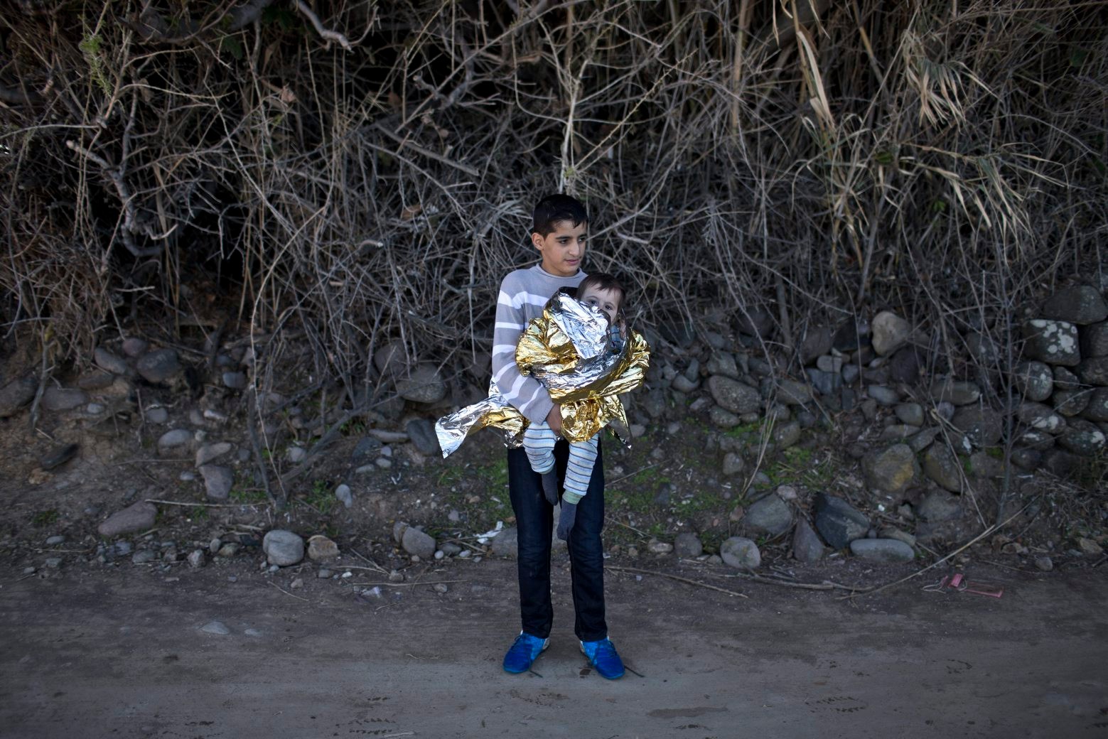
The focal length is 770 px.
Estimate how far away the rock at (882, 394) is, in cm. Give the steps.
Edge pixels: (867, 386), (897, 401)
Real span ≈ 18.8 cm
Span in the image = √((897 − 867)² + (401 − 386)²) = 34 px
Depth = focal length × real span ÷ span in the image = 770 × 18.8 ÷ 34 = 425.8 cm
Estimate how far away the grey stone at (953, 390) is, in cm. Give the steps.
Edge pixels: (931, 389), (980, 396)
Real span ≈ 26.7 cm
Span in the image = √((980 − 931)² + (396 − 389)²) = 49 px
Depth = focal length × real span ÷ span in the image = 770 × 26.7 ÷ 49 = 419.6 cm
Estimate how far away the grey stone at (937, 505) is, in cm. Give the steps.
Edge pixels: (918, 506), (962, 506)
Real span ≈ 22.3 cm
Span in the image = 962 − 918 = 44 px
Depth = focal length × real span ÷ span in the image = 770 × 22.3 ÷ 44 = 390.2 cm
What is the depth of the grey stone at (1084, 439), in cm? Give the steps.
Edge pixels: (1066, 426), (1102, 450)
Real span ≈ 22.5 cm
Span in the image = √((1102 − 1066)² + (450 − 426)²) = 43 px
Depth = focal length × real span ÷ span in the image = 770 × 22.5 ÷ 43 = 402.9 cm
